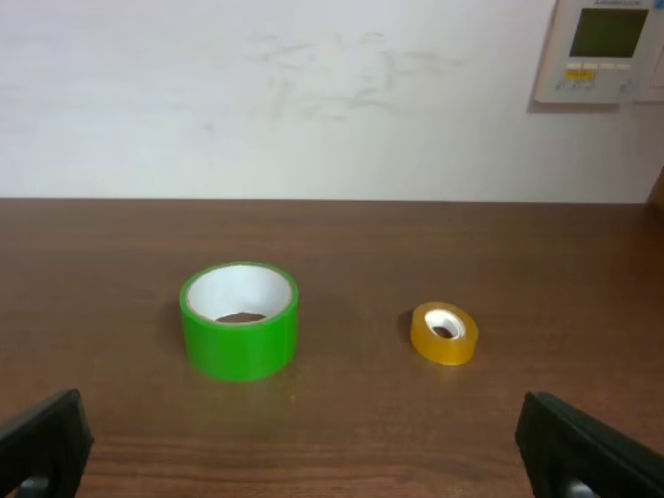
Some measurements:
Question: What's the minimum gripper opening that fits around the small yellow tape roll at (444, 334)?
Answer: Something like 5.1 centimetres.

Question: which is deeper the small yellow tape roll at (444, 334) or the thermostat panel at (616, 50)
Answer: The thermostat panel is deeper.

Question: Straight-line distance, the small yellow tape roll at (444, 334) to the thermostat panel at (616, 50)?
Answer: That's roughly 45.3 centimetres.

